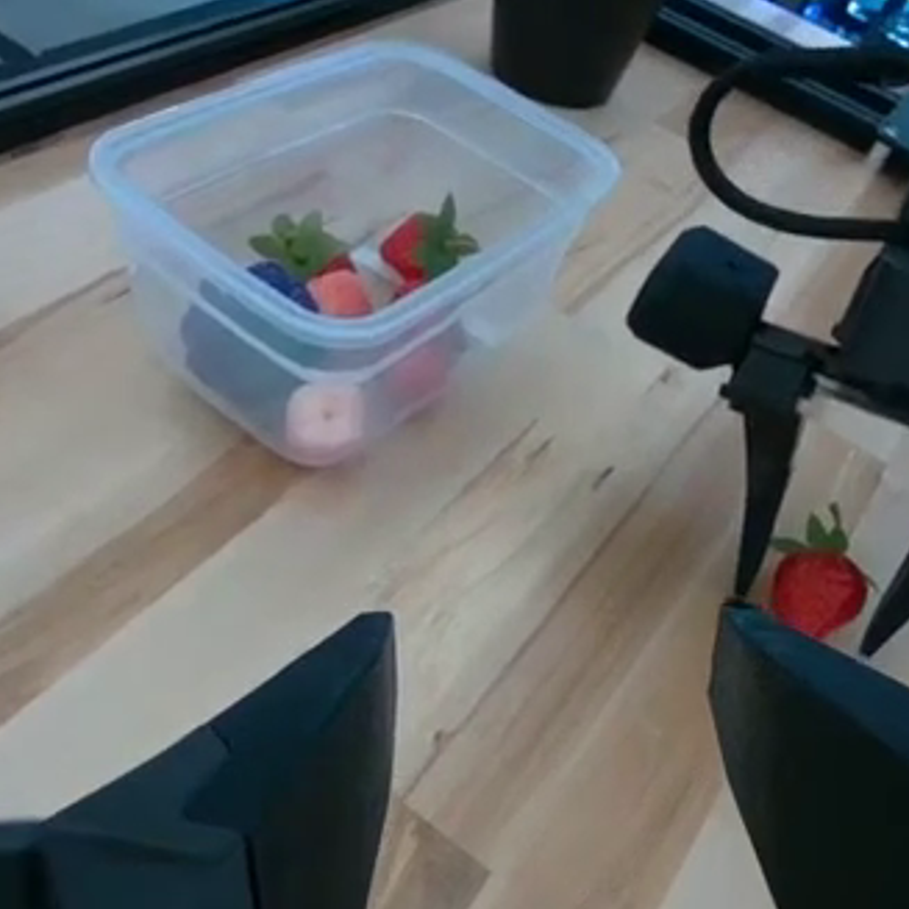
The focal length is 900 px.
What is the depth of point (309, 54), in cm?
52.6
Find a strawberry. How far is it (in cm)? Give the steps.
Position in the image: (818, 582)
Edges: (797, 541), (834, 628)
Span in the image = √((834 − 797)² + (628 − 541)²) = 95 px
True span ≈ 3.3 cm
Depth = focal length × true span ÷ span in the image = 900 × 3.3 ÷ 95 = 31.3 cm
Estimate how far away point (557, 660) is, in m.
0.298
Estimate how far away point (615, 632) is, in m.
0.311
